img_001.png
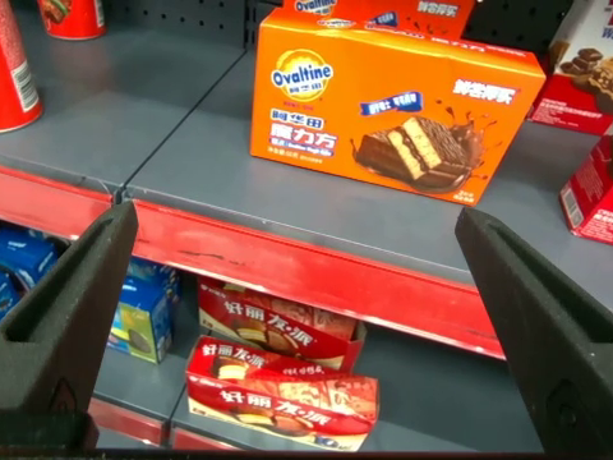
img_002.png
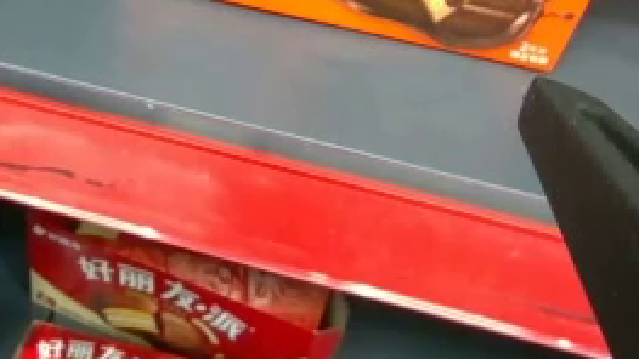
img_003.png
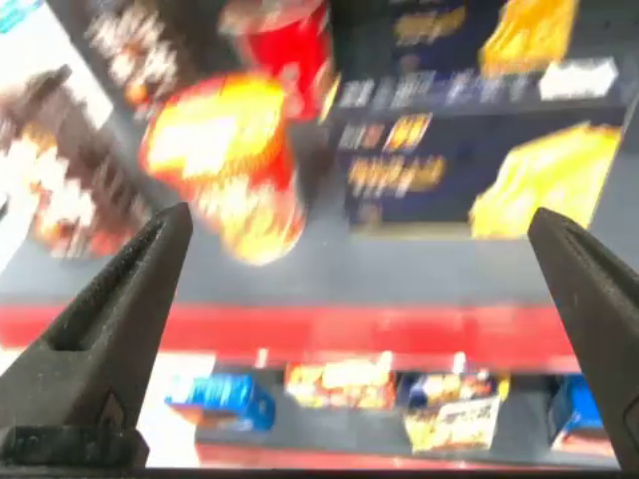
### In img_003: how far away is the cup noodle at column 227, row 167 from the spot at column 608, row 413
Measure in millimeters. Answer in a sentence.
The vector from the spot at column 608, row 413 to the cup noodle at column 227, row 167 has a length of 206 millimeters.

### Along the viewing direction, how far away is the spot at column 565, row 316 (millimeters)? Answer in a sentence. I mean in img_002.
The range from the camera to the spot at column 565, row 316 is 300 millimeters.

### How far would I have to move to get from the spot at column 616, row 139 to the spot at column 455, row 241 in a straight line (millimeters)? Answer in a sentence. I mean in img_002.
The spot at column 616, row 139 and the spot at column 455, row 241 sit about 174 millimeters from each other.

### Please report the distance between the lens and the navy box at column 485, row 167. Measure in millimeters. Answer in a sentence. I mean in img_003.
From the lens, the navy box at column 485, row 167 is about 255 millimeters away.

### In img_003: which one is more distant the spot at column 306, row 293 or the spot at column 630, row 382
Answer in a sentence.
Between the spot at column 306, row 293 and the spot at column 630, row 382, the more distant from the lens is the spot at column 306, row 293.

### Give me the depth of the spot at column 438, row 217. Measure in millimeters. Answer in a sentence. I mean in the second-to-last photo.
Along the camera's viewing axis, the spot at column 438, row 217 is 287 millimeters out.

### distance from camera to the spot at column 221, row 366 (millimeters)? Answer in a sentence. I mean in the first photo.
Relative to the camera, the spot at column 221, row 366 sits at a depth of 536 millimeters.

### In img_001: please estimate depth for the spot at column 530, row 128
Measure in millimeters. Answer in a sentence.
The depth of the spot at column 530, row 128 is 455 millimeters.

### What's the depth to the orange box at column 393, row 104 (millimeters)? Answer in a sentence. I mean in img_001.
From the look of it, the orange box at column 393, row 104 is 289 millimeters from the camera.

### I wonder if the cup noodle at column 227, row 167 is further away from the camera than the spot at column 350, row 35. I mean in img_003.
No.

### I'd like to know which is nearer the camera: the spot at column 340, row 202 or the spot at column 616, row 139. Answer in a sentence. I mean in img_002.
Looking at the spot at column 340, row 202 and the spot at column 616, row 139, what sits nearer the lens is the spot at column 616, row 139.

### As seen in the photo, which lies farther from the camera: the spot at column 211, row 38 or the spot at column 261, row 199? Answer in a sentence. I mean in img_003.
Seen from the camera, of the spot at column 211, row 38 and the spot at column 261, row 199 the further one is the spot at column 211, row 38.

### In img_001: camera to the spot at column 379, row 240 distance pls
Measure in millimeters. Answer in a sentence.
Along the camera's viewing axis, the spot at column 379, row 240 is 292 millimeters out.

